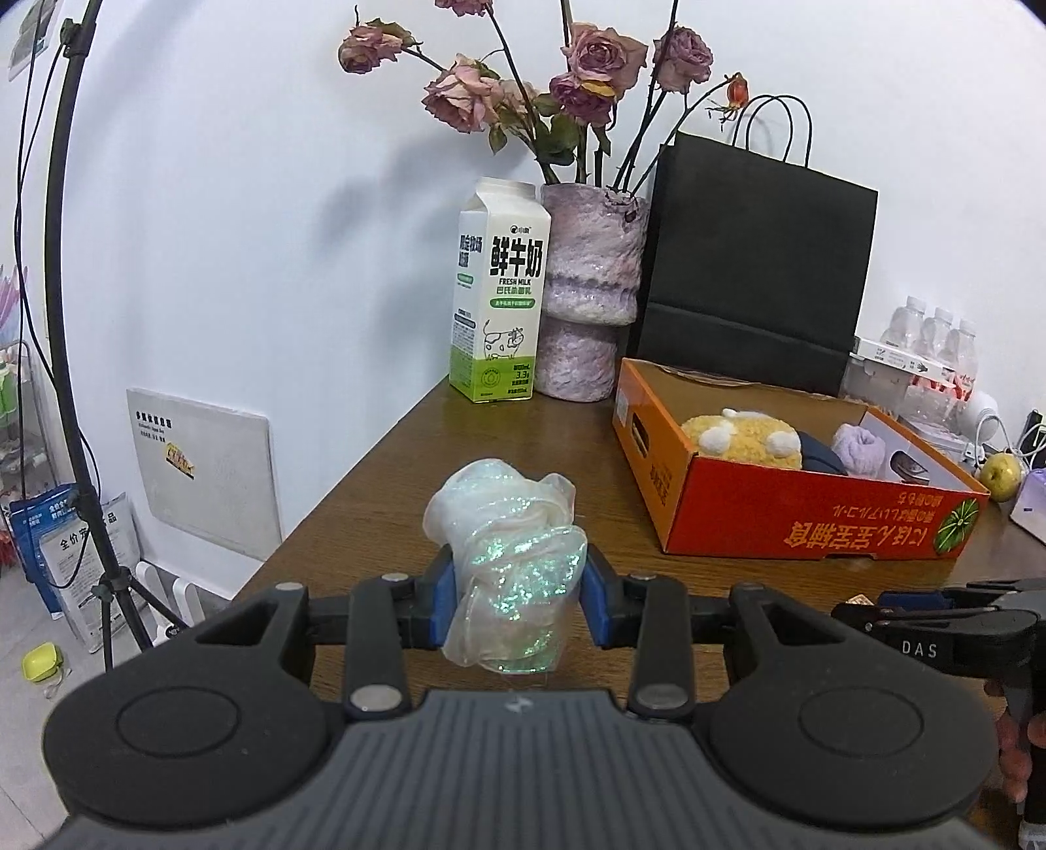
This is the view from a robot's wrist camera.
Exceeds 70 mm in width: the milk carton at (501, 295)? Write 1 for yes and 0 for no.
1
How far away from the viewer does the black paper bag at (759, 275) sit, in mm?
467 mm.
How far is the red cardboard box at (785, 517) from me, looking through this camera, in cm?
28.2 cm.
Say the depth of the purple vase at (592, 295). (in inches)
19.3 in.
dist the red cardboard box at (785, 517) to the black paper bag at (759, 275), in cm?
30.6 cm.
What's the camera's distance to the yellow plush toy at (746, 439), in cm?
31.8 cm.
